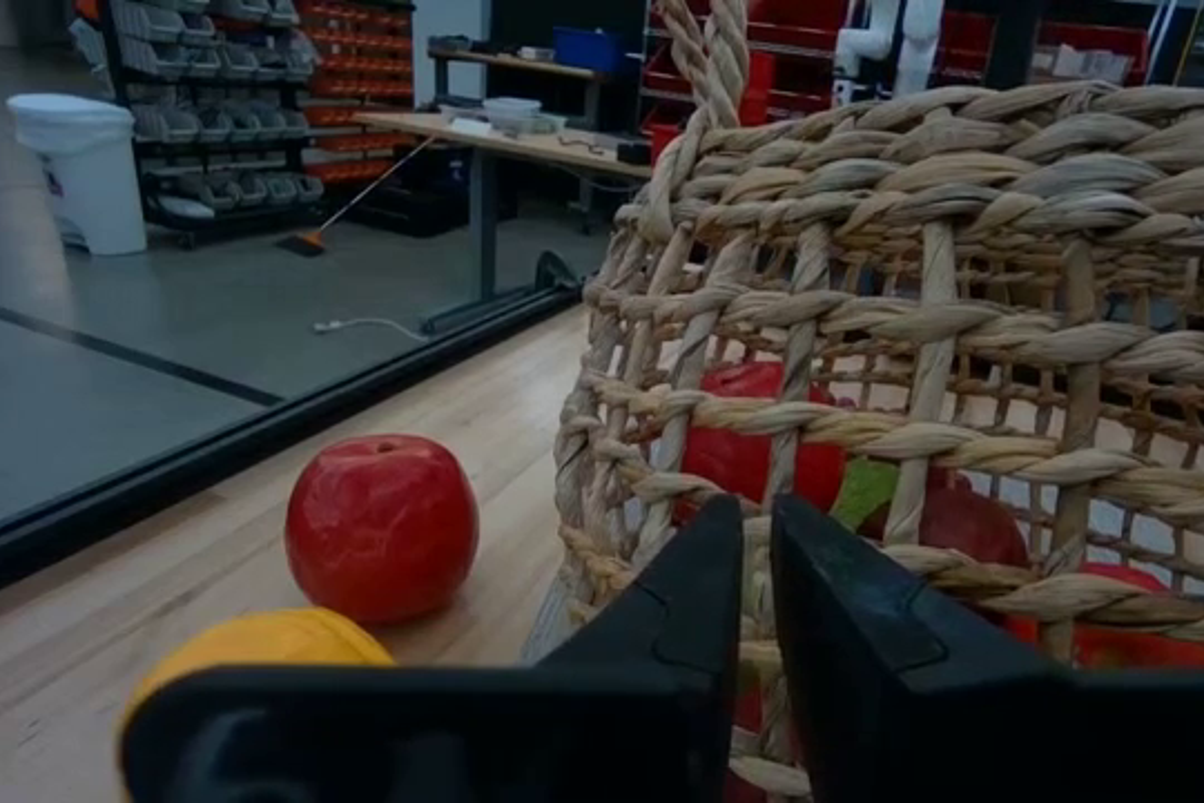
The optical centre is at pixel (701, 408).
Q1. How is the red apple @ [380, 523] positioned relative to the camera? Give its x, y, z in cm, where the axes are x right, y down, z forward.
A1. (-13.5, 4.9, 30.2)

